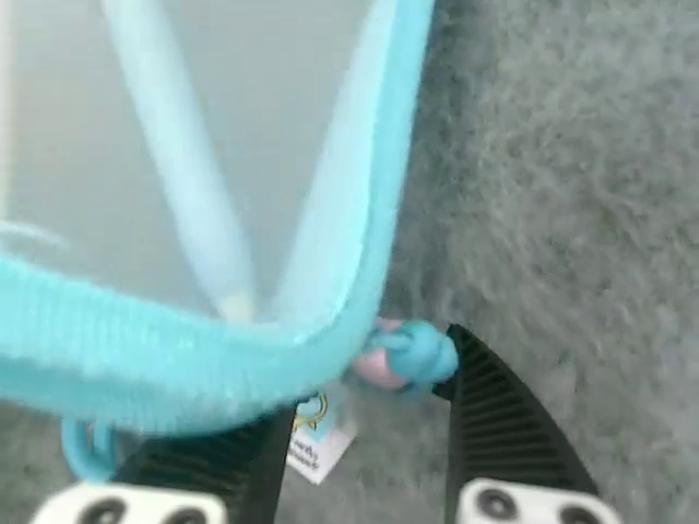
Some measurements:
depth excess of the surface at (470,264) over the surface at (175,170) (cm): 2.1
the surface at (433,156) to the surface at (261,112) straight line (cm): 5.5
depth at the surface at (433,156) (cm): 15.9
